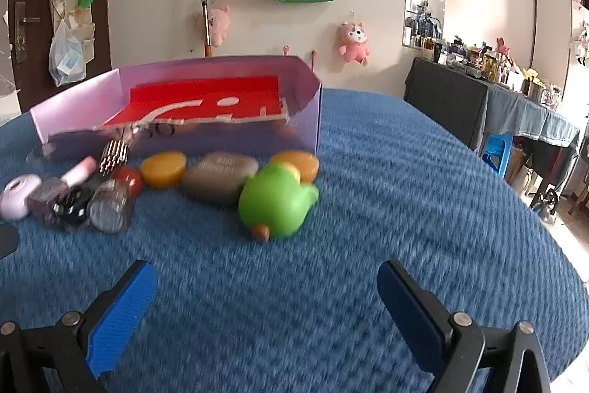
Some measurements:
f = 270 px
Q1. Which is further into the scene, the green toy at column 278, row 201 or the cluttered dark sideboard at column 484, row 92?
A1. the cluttered dark sideboard

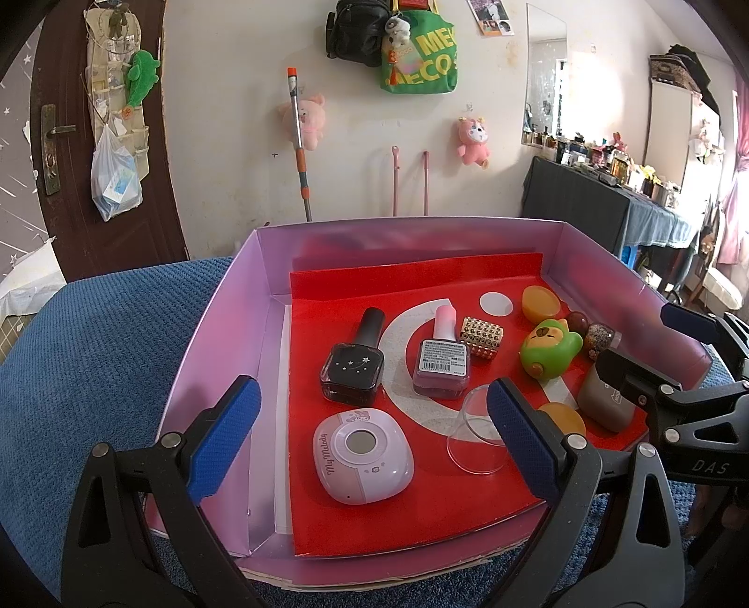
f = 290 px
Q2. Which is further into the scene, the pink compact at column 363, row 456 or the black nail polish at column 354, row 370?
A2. the black nail polish

